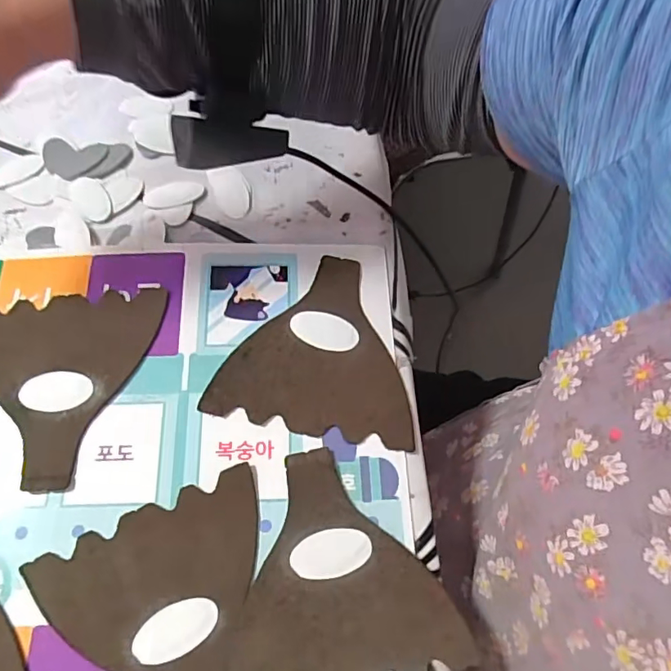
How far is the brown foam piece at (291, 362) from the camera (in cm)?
37.3
